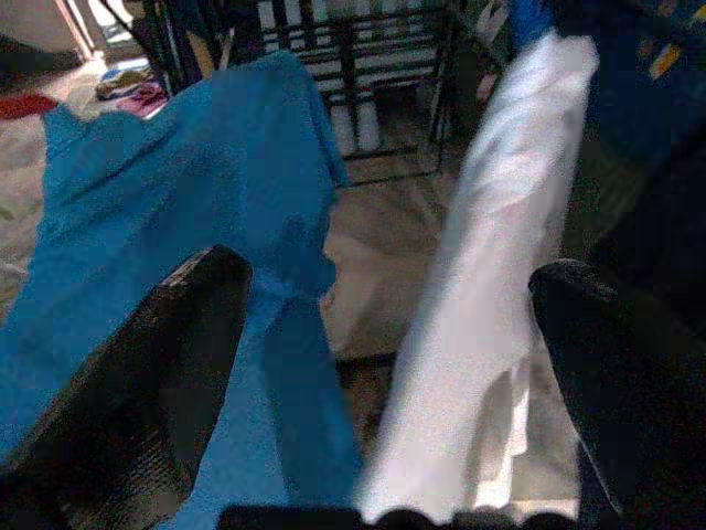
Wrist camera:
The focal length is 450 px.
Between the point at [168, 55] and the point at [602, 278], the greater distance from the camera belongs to the point at [168, 55].
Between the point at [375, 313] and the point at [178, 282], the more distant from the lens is the point at [375, 313].
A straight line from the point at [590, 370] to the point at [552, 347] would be 0.017 meters long.
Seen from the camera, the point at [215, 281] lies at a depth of 0.084 meters.
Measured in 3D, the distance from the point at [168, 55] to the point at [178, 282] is 0.709 meters.
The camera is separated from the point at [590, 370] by 0.081 meters.
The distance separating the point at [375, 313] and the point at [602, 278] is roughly 0.924 meters.
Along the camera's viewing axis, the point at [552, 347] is 0.098 meters out.
